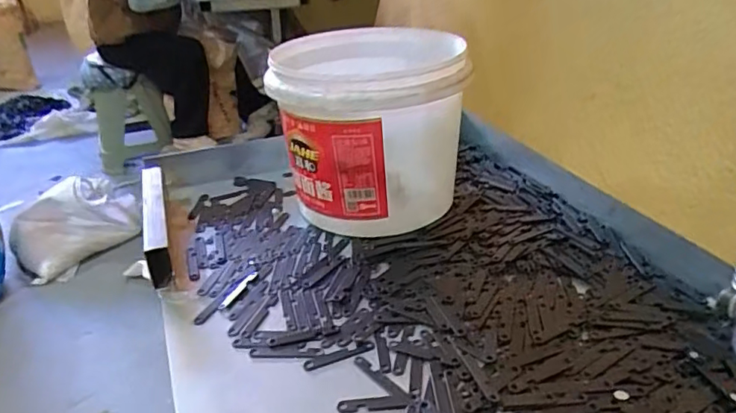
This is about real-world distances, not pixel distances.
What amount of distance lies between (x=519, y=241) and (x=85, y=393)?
135.0 centimetres

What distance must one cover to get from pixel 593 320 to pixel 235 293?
276mm

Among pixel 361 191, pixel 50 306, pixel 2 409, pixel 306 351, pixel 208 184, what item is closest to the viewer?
pixel 306 351

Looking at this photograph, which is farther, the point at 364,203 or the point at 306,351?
the point at 364,203

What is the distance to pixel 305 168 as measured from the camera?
50.8 cm

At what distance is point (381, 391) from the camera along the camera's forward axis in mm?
352

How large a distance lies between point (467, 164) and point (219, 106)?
6.888ft

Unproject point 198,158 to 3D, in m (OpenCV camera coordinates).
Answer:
(-0.196, -0.056, 0.638)

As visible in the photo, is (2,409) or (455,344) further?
(2,409)

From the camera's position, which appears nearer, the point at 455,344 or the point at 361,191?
the point at 455,344

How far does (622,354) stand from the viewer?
372mm

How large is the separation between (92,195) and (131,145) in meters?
0.805

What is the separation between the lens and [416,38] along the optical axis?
57.7cm

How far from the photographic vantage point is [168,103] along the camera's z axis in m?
2.387

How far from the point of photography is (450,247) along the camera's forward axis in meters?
0.494

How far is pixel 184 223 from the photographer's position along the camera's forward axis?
553 millimetres

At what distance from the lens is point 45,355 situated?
1560 mm

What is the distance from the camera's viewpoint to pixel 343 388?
14.04 inches

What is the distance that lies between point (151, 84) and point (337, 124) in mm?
2107

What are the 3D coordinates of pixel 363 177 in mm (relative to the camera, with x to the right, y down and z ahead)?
(-4, -26, 481)

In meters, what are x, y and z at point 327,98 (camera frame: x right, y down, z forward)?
(-0.033, -0.088, 0.449)

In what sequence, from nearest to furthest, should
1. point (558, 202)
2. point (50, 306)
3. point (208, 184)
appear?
1. point (558, 202)
2. point (208, 184)
3. point (50, 306)

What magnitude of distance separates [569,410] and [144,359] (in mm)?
1433
